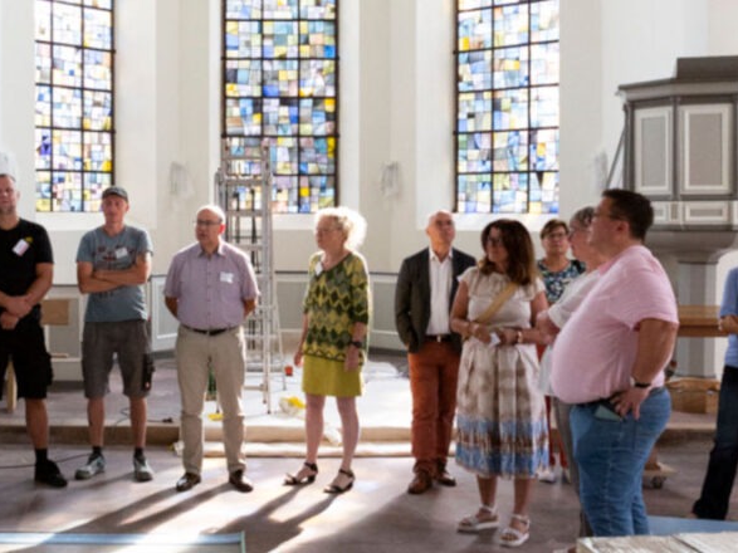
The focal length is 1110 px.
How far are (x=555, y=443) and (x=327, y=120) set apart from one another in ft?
26.6

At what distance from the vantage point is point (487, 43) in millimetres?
13294

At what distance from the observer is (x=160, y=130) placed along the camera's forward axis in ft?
42.6

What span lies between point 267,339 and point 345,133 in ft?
19.4

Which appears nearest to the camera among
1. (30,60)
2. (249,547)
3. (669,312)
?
(669,312)

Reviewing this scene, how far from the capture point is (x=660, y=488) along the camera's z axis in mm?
6255

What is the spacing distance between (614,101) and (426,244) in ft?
8.93

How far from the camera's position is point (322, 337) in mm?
6050

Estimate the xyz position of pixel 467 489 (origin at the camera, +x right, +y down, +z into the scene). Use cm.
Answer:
(54, 117, 610)

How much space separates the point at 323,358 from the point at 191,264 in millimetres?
894

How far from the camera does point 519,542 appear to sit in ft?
16.3

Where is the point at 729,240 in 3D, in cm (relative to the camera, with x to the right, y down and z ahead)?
(287, -28, 892)

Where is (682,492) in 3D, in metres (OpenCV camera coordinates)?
(1.72, 1.19, 6.17)

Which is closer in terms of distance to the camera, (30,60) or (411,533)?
(411,533)

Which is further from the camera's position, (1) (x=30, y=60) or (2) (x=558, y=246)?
(1) (x=30, y=60)

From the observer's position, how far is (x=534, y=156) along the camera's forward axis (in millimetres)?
12980

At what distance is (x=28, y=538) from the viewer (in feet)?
16.5

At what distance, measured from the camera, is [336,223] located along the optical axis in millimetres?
5986

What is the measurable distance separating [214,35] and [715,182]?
6795 millimetres

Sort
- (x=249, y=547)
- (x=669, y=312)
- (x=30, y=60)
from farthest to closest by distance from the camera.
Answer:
(x=30, y=60) > (x=249, y=547) > (x=669, y=312)

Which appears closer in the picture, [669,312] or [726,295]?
[669,312]

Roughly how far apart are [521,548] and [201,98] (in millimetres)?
9343

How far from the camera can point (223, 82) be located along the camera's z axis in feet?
45.0
